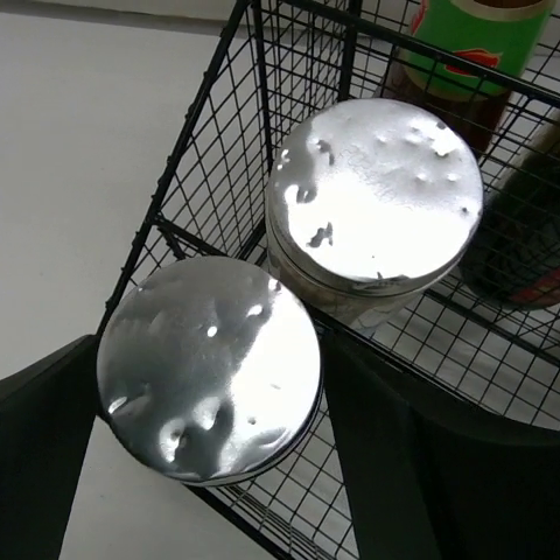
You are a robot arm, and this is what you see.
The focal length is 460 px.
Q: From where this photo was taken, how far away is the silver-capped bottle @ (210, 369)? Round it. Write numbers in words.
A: eleven centimetres
